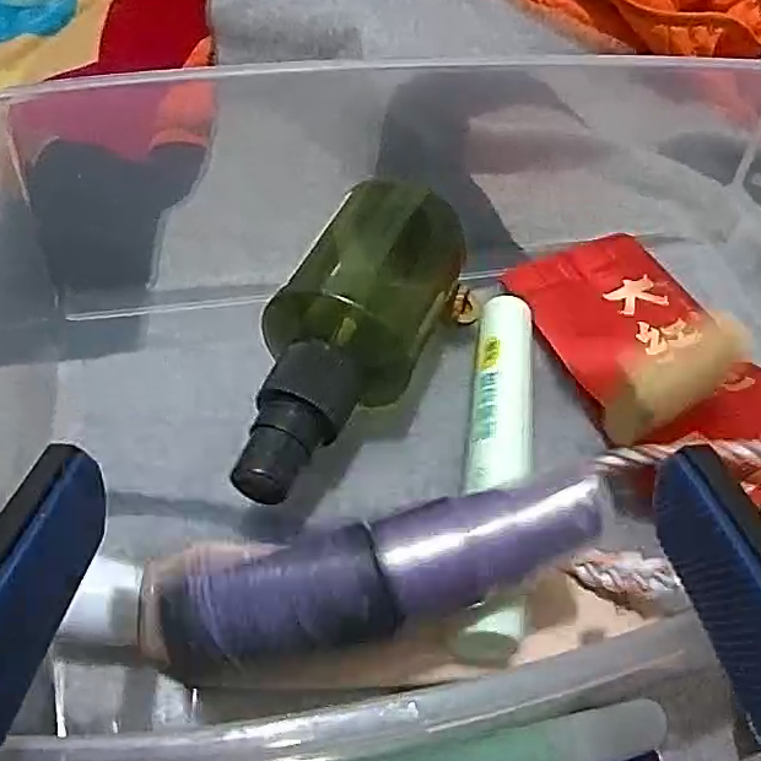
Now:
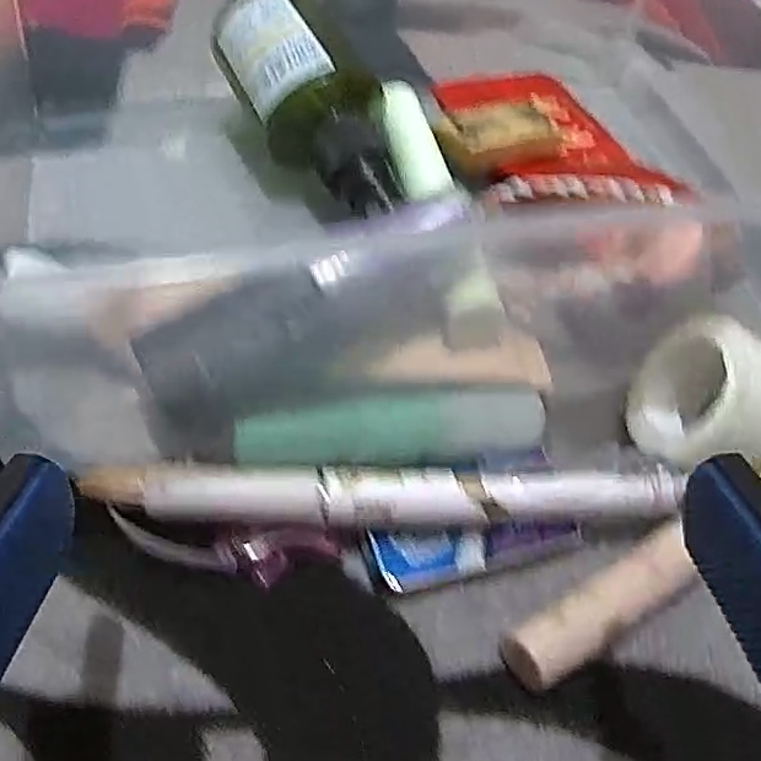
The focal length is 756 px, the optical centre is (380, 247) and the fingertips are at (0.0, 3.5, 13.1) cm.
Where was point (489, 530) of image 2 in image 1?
out of view
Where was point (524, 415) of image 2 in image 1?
[641, 726]
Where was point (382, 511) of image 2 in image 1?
out of view
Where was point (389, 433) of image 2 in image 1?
out of view
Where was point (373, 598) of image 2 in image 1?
out of view
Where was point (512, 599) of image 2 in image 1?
out of view
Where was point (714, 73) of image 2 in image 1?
out of view
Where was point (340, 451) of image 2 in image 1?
out of view
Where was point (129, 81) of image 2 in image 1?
[165, 249]
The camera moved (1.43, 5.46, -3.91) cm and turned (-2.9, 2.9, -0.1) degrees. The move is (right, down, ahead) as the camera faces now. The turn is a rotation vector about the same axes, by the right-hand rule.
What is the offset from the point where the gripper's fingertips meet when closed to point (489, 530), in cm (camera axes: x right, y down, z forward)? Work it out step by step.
In image 1: out of view, so can't triangulate
Depth ≈ 16.1 cm
Right of the camera ≈ 2.5 cm
Down from the camera ≈ 6.4 cm
Offset = (right, down, depth) − fingertips = (2.5, 6.4, 16.1) − (0.0, 3.5, 13.1) = (2.5, 2.9, 3.0) cm
Would the fingertips close on that exact spot? no
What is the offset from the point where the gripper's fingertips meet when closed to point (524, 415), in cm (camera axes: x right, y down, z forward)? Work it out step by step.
In image 1: (641, 726)
Lens distortion: too large to triangulate
Depth ≈ 17.4 cm
Right of the camera ≈ 3.4 cm
Down from the camera ≈ 4.0 cm
Offset = (right, down, depth) − fingertips = (3.4, 4.0, 17.4) − (0.0, 3.5, 13.1) = (3.4, 0.5, 4.3) cm
Would the fingertips close on that exact spot? no
